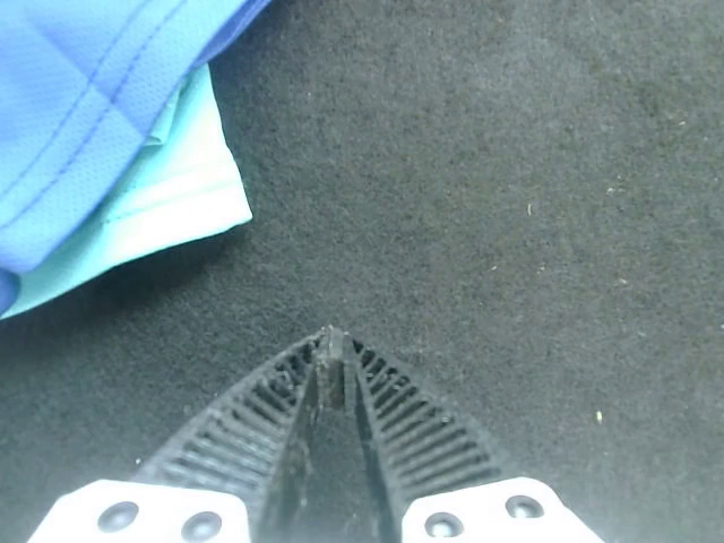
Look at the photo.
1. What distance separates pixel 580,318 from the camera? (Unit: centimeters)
14.3 cm.
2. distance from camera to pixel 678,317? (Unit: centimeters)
14.5 cm.
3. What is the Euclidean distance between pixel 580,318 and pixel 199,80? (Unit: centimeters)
12.7 cm.
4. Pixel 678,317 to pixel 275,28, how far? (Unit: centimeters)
14.6 cm.
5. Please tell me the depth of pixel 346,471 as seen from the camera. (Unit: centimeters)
14.8 cm.
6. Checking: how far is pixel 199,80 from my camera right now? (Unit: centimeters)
14.8 cm.
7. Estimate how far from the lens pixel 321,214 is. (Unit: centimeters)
15.1 cm.
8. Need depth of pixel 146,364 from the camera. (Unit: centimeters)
15.3 cm.
